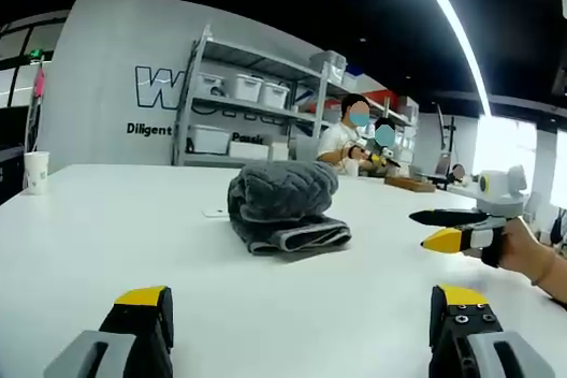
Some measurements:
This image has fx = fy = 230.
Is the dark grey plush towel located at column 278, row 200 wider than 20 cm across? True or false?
False.

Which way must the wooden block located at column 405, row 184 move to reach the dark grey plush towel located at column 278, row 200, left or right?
left

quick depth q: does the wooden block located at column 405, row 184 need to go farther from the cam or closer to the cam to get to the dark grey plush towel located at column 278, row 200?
closer

